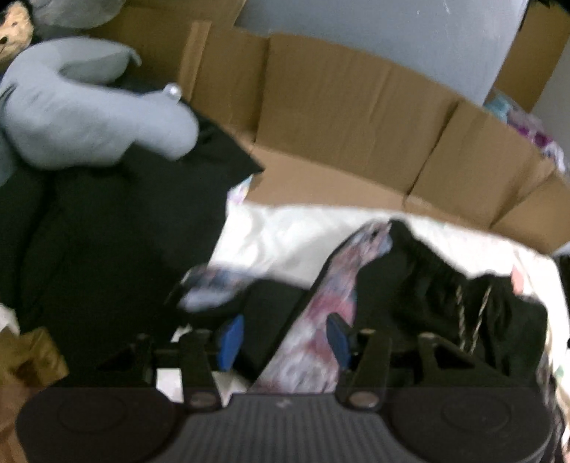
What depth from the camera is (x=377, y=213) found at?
37.9 centimetres

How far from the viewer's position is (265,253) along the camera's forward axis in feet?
0.952

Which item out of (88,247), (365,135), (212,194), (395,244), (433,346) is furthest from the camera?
(365,135)

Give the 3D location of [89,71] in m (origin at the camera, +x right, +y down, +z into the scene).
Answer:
(-0.267, -0.230, 0.258)

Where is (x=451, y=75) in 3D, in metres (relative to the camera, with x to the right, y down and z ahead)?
(0.255, -0.248, 0.315)

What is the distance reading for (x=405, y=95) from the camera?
33.0cm

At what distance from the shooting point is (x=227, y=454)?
4.1 centimetres

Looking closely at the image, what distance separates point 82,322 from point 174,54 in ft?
1.196

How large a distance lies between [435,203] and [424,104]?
0.615ft

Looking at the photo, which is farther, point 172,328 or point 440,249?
point 440,249

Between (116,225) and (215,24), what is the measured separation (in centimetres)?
29.9

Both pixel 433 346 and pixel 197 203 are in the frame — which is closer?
pixel 433 346

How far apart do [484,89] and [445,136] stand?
128 millimetres

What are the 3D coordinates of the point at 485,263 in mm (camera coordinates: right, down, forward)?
(329, 45, 358)

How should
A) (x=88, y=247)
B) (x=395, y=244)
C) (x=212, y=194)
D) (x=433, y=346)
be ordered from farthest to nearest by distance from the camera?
(x=395, y=244) → (x=212, y=194) → (x=88, y=247) → (x=433, y=346)

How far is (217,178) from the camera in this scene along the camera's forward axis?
0.250m

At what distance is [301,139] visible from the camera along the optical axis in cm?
43.1

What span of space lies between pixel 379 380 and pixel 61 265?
0.852ft

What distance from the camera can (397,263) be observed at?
0.981ft

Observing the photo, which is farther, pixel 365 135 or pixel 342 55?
pixel 365 135

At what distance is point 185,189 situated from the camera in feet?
0.744

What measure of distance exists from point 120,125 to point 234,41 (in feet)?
0.730

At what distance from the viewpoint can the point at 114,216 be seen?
201mm
